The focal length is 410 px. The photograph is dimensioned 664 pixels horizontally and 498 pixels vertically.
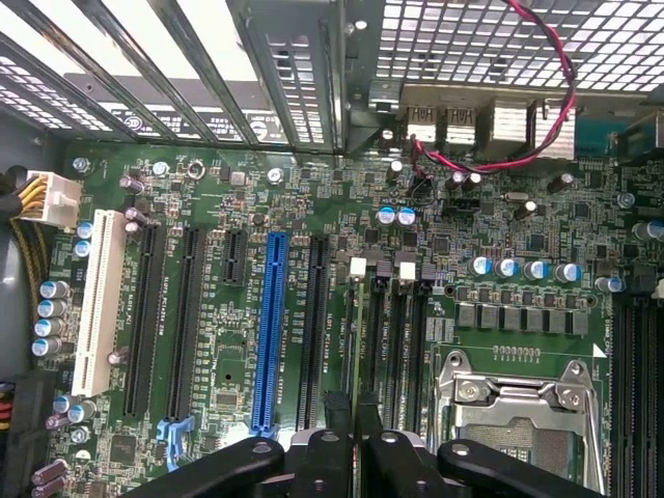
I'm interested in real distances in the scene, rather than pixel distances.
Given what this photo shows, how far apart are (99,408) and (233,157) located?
0.140 meters

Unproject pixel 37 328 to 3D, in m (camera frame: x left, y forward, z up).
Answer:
(0.141, 0.194, -0.036)

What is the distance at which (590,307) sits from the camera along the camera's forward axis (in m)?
0.194

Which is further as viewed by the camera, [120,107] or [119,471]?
[119,471]

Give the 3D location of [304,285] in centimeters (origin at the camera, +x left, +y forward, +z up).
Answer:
(1.3, 20.0, -1.6)

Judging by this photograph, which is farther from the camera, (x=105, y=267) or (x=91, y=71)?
(x=105, y=267)

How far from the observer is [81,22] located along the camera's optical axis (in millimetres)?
114

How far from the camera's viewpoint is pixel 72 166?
209 millimetres

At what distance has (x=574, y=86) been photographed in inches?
3.97

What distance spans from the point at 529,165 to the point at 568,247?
47mm

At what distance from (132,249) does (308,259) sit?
0.089m

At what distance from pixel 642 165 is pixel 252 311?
0.674 ft

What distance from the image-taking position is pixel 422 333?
0.638ft

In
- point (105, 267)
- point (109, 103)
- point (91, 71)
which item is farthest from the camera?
point (105, 267)

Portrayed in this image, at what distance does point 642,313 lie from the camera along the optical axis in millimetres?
190

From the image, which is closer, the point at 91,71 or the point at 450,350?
the point at 91,71

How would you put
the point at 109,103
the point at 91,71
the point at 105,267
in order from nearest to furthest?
the point at 91,71 → the point at 109,103 → the point at 105,267

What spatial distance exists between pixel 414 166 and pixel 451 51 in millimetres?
54

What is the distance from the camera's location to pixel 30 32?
122 millimetres

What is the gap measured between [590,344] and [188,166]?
0.216 meters

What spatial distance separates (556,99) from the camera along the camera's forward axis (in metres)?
0.172

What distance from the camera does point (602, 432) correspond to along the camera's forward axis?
18.9 cm

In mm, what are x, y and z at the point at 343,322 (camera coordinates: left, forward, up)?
(-6, 197, -33)
